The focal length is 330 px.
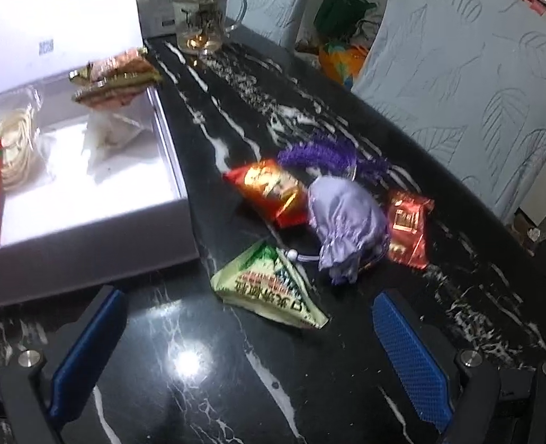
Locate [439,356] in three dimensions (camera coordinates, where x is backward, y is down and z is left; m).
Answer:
(-0.076, 0.037, -0.046)

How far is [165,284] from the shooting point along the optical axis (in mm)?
200

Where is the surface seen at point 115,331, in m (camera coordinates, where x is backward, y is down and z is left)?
(-0.097, 0.039, 0.053)

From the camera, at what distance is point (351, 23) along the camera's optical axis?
5.726 feet

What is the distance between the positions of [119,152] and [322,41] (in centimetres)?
209.1

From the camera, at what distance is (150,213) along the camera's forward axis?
0.552 ft

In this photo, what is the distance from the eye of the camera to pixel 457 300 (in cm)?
21.1

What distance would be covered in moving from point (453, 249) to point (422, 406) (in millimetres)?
202

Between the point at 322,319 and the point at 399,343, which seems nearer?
the point at 399,343

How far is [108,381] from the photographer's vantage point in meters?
0.154

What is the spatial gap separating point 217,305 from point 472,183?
477mm

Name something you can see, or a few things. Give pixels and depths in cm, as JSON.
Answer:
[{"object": "black white-veined marble tabletop", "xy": [227, 433], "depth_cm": 14.7}, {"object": "open lilac cardboard box", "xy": [121, 258], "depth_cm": 18.5}, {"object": "lilac satin drawstring pouch", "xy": [346, 227], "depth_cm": 20.0}]

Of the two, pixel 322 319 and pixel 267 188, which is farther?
pixel 267 188

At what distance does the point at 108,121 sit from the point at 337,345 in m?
0.249

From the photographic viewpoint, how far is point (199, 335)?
0.596ft

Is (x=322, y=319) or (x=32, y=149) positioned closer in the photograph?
(x=322, y=319)

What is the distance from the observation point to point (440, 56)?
472mm

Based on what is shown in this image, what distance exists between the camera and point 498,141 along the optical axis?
431 mm
